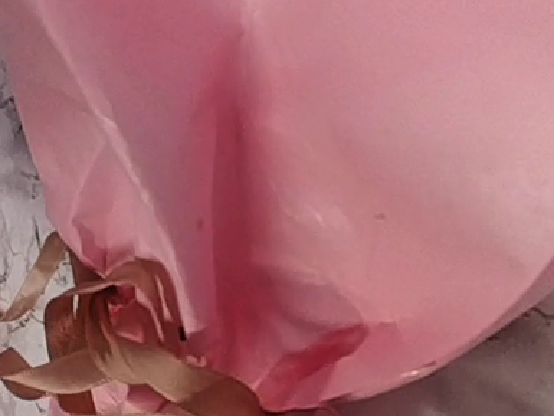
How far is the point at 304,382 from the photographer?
0.10 metres

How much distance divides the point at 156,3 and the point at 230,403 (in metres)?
0.08

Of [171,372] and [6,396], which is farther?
[6,396]

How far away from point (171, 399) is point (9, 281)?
193 millimetres

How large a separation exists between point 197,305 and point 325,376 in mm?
30

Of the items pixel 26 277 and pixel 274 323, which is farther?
pixel 26 277

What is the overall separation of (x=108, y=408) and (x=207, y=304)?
0.04 metres

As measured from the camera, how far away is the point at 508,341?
0.344ft

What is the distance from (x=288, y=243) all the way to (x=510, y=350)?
5.9cm

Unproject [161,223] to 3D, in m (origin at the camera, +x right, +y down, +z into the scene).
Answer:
(-0.021, 0.003, 0.091)

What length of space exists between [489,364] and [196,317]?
7.0 centimetres

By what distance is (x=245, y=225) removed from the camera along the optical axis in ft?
0.33

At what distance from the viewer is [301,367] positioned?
101 millimetres

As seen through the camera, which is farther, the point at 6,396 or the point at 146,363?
the point at 6,396

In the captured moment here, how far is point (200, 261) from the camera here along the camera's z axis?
0.314ft

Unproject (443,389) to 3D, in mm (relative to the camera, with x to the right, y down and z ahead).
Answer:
(42, 44, 113)

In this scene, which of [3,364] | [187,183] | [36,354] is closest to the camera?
[187,183]

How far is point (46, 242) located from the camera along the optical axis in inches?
8.49

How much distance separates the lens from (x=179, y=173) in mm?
90

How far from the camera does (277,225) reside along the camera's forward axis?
0.319 feet

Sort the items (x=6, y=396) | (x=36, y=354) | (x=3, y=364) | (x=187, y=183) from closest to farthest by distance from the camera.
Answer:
(x=187, y=183) < (x=3, y=364) < (x=36, y=354) < (x=6, y=396)

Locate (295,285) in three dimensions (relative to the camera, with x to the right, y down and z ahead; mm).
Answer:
(4, 16, 100)

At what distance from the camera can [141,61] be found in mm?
84
